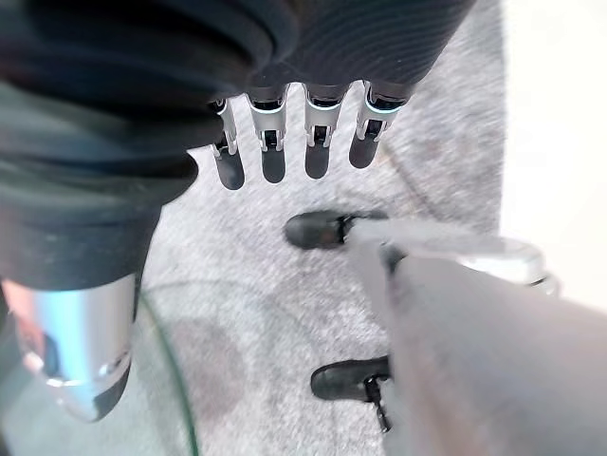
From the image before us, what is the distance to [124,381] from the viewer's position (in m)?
0.069

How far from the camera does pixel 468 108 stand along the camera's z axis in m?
0.521

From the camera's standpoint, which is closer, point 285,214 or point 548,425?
point 548,425

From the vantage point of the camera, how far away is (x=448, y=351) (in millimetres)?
120

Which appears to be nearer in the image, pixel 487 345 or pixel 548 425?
pixel 548 425

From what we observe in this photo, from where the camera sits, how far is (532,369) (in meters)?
0.097

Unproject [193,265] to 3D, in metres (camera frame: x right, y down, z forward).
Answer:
(-0.183, 0.042, 0.576)

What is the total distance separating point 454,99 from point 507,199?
0.200 m

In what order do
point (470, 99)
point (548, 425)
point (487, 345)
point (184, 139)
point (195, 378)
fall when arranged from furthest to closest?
1. point (195, 378)
2. point (470, 99)
3. point (487, 345)
4. point (548, 425)
5. point (184, 139)

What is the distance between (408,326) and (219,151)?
0.409 feet

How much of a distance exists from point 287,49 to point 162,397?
28.21 inches

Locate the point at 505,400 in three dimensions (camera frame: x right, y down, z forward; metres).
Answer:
(0.065, 0.047, 0.090)

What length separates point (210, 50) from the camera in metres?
0.048

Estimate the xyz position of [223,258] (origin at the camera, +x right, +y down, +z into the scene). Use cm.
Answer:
(-12.5, 2.9, 56.9)

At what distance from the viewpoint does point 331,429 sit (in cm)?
59.9

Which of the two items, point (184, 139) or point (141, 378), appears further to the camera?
point (141, 378)

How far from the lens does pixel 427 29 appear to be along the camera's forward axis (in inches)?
2.54

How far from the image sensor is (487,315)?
0.414 ft

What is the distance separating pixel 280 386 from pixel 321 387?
86mm

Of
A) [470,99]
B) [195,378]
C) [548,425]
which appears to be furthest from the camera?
[195,378]

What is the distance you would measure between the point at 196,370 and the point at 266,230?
1.056ft

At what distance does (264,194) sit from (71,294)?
52.0 cm

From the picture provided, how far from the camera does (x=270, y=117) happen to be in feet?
0.445
